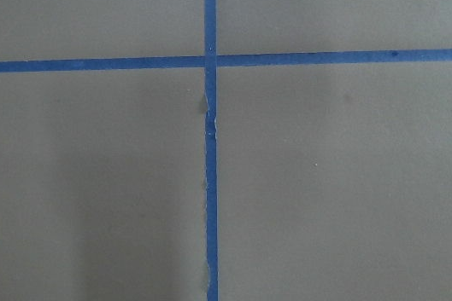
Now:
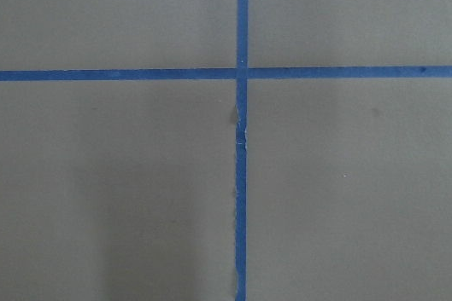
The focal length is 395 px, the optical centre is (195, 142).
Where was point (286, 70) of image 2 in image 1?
[256, 57]
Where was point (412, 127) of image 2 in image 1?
[384, 113]
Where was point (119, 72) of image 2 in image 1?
[83, 62]
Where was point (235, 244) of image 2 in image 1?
[206, 237]
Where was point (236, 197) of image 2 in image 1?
[206, 189]
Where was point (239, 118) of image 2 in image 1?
[208, 108]
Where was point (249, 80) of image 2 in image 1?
[218, 68]
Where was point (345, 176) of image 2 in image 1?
[317, 164]
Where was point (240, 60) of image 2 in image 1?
[208, 48]
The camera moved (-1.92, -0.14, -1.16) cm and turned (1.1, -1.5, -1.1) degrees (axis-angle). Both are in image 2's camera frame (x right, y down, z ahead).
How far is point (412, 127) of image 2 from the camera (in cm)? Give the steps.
Match in image 1: (384, 113)
Lens distortion: small
Corrected for the turn = (384, 113) rotated by (-1.1, 1.5, 1.1) degrees = (397, 124)
Disparity in x = 397 − 412 = -15 px
Pixels from centre = 397 − 195 = 202 px
Depth = (focal length × move right − pixels from centre × move ahead) / disparity = (395 × (-1.92) − 202 × (-1.16)) / (-15) = (-758.4 − (-234.32)) / (-15) = -524.08 / (-15) = 34.9 cm
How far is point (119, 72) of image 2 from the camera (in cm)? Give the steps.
Match in image 1: (83, 62)
Lens distortion: small
Corrected for the turn = (83, 62) rotated by (-1.1, 1.5, 1.1) degrees = (96, 68)
Disparity in x = 96 − 119 = -23 px
Pixels from centre = 96 − 195 = -99 px
Depth = (focal length × move right − pixels from centre × move ahead) / disparity = (395 × (-1.92) − (-99) × (-1.16)) / (-23) = (-758.4 − 114.84) / (-23) = -873.24 / (-23) = 38.0 cm
